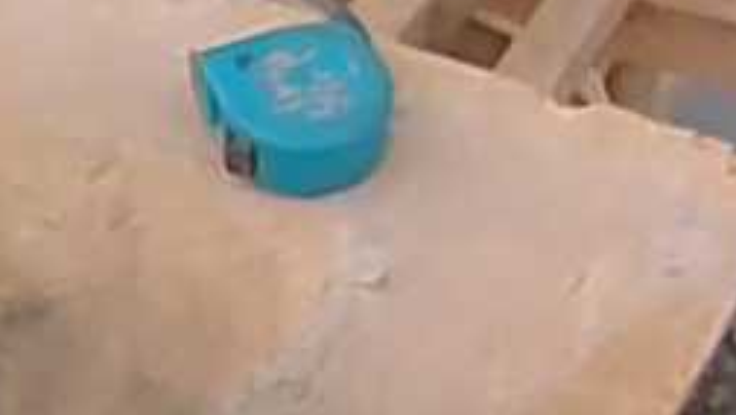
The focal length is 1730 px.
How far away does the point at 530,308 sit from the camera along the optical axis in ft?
2.330

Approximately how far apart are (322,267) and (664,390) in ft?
0.499

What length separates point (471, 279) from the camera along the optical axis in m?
0.725

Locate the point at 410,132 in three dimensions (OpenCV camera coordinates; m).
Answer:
(0.019, -0.034, 0.788)

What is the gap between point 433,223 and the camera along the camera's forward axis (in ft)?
2.457

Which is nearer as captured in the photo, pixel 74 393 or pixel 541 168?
pixel 74 393

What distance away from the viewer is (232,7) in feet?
2.815

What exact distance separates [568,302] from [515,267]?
1.17 inches

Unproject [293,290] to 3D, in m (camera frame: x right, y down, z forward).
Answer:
(-0.031, 0.035, 0.726)

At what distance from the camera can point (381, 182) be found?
0.769 metres

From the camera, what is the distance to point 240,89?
756mm

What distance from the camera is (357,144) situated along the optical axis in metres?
0.760

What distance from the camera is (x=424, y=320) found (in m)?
0.712

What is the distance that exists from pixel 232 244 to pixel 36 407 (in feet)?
0.389

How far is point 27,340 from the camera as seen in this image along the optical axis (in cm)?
70.3

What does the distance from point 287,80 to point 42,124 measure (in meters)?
0.122

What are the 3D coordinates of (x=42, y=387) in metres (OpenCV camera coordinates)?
(-0.130, 0.072, 0.683)

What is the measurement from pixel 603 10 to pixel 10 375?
48.8 centimetres
